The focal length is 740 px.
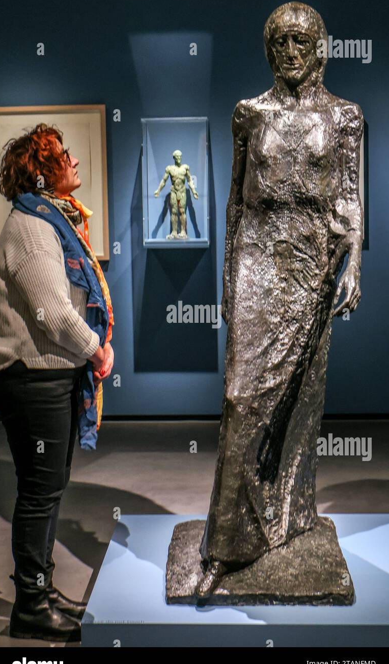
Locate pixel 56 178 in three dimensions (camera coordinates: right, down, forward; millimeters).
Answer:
(-512, -568, 2753)

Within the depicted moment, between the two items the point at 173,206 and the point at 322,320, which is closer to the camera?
the point at 322,320

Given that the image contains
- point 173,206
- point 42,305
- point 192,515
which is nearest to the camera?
point 42,305

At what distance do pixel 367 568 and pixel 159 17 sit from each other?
15.0 ft

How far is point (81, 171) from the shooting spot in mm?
6027

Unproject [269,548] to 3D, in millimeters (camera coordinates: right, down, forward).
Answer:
(301, 872, 2989)

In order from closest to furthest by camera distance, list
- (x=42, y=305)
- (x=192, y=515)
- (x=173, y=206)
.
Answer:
(x=42, y=305)
(x=192, y=515)
(x=173, y=206)

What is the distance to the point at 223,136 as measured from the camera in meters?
5.96

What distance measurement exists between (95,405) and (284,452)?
0.81 metres

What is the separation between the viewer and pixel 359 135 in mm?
2947

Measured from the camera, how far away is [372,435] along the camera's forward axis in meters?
5.79

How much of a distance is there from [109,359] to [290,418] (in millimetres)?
784

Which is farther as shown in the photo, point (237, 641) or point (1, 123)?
point (1, 123)

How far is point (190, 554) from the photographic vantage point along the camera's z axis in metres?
3.12

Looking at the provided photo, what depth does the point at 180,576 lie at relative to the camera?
2.90 meters

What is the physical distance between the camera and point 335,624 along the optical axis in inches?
102

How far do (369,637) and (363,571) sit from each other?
438 mm

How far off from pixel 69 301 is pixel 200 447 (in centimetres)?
307

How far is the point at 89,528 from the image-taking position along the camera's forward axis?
4.08 metres

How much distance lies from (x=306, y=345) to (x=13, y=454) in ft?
4.00

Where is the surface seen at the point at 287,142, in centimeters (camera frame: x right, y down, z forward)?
(36, -73, 288)

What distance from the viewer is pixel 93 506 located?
4428 mm

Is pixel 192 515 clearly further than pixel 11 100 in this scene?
No
